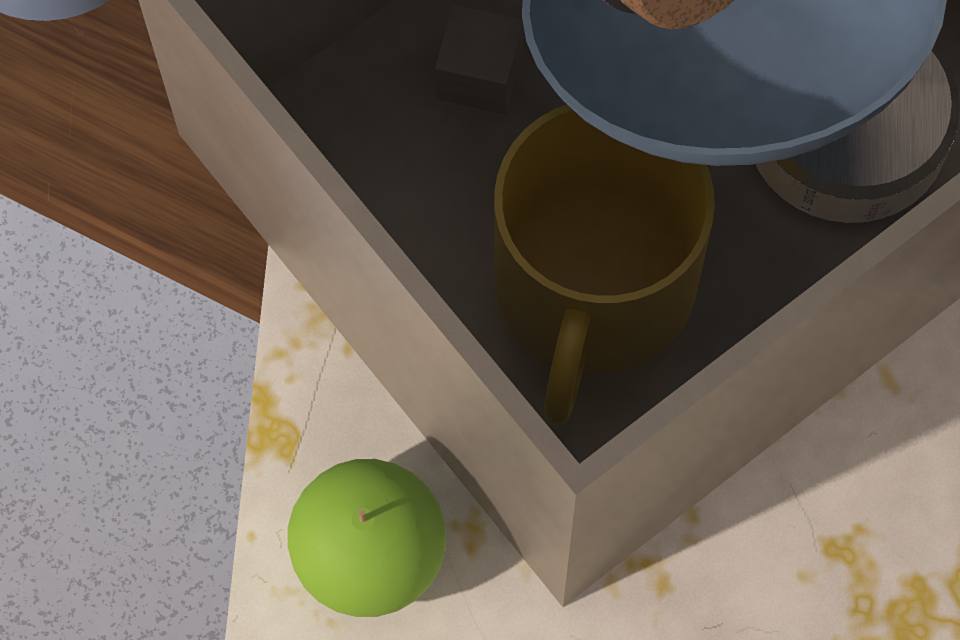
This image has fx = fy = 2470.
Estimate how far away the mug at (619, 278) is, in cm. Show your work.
Physical size ≈ 8.4 cm
Opposite edges: (494, 250), (695, 295)
Size in the image = √((695 - 494)² + (295 - 250)²) = 206 px
Depth = focal length · physical size / size in the image = 2470 · 8.4 / 206 = 100.7 cm
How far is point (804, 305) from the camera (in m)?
0.84
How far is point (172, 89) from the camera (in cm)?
98.9
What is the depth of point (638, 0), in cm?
84.6
